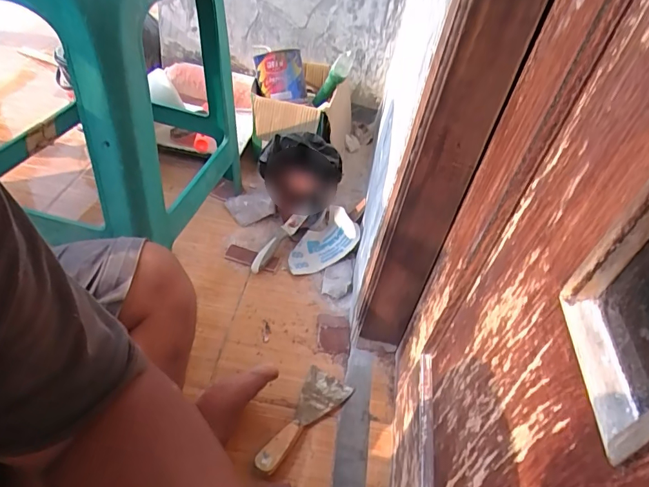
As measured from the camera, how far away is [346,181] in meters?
1.039

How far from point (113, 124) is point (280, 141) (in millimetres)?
410

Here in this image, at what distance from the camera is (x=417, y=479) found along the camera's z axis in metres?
0.449

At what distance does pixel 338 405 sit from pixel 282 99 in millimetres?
635

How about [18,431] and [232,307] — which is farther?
[232,307]

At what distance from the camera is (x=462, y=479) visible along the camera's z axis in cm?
35.0

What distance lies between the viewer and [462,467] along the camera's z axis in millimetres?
355

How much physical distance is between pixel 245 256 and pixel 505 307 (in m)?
0.542

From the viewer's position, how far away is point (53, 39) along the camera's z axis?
121.3cm

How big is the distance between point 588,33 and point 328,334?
516 millimetres

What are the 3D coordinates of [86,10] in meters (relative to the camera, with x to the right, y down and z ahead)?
(-0.243, -0.238, 0.460)

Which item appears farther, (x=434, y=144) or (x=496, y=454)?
(x=434, y=144)

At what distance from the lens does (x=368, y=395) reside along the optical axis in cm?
63.3

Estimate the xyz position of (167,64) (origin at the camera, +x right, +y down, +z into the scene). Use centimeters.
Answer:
(-39.7, -45.2, 113.3)

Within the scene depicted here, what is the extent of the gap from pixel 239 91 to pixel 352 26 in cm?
30.9

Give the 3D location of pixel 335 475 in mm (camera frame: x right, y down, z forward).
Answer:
(14, 287, 556)

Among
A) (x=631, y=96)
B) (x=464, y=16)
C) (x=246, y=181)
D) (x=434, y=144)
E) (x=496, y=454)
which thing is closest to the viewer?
(x=631, y=96)

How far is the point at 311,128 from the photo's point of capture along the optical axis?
881 millimetres

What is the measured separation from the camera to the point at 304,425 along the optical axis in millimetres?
595

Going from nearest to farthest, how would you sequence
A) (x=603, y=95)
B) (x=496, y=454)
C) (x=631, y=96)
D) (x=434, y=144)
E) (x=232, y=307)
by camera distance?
1. (x=631, y=96)
2. (x=603, y=95)
3. (x=496, y=454)
4. (x=434, y=144)
5. (x=232, y=307)

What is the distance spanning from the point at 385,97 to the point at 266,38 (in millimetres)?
320

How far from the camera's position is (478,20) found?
1.215ft

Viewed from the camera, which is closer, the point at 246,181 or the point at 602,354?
the point at 602,354
